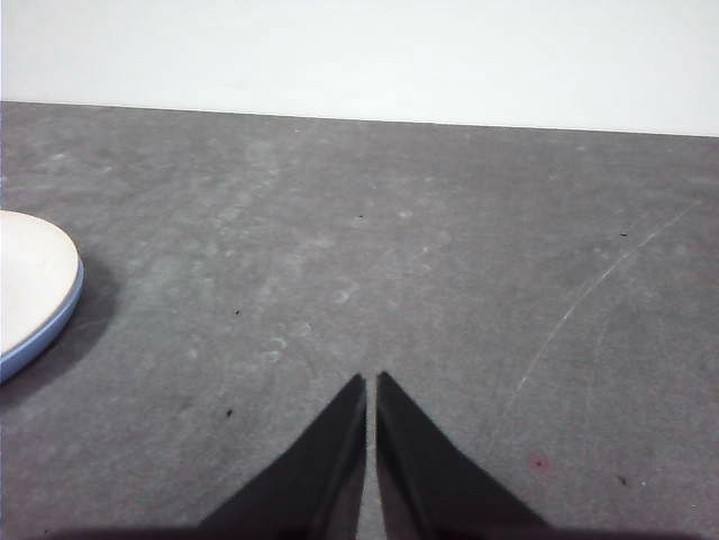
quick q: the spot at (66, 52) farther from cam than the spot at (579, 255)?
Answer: yes
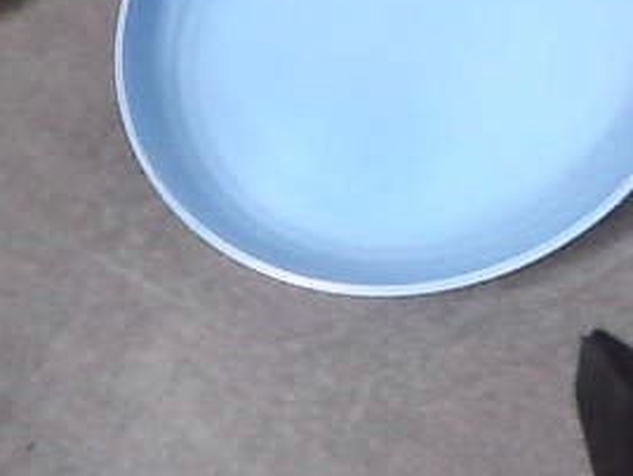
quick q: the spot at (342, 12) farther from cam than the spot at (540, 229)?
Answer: yes
